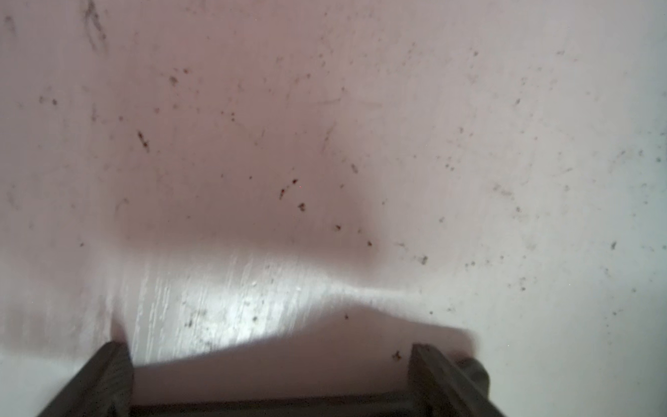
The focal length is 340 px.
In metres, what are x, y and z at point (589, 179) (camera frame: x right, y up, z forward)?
(0.085, 0.010, 0.128)

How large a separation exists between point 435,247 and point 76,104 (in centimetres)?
11.0

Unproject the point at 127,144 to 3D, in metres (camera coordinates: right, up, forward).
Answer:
(-0.052, 0.015, 0.078)

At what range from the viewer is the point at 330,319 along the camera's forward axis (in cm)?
11.4

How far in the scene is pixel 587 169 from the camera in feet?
0.413

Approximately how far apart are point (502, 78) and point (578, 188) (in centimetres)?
4.9

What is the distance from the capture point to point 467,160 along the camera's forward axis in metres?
0.110

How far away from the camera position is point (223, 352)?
0.348 ft

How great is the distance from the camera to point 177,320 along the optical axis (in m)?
0.098

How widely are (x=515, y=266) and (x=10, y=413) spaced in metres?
0.164

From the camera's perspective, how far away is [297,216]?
9.9 centimetres

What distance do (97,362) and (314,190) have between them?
0.069 metres

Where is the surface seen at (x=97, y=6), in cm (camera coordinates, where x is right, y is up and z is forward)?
(-5.3, 4.3, 6.6)

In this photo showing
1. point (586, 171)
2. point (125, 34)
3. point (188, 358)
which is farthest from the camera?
point (586, 171)

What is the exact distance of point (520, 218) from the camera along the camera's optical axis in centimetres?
12.4

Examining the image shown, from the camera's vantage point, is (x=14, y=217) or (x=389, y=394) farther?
(x=389, y=394)

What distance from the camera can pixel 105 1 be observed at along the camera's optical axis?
0.066 meters

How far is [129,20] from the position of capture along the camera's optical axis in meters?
0.069

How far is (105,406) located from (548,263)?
142 millimetres

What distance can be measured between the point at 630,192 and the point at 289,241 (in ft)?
0.403

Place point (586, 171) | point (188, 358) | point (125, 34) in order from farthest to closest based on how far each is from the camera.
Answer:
point (586, 171), point (188, 358), point (125, 34)

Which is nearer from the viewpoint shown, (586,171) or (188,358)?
(188,358)

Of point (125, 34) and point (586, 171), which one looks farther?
point (586, 171)
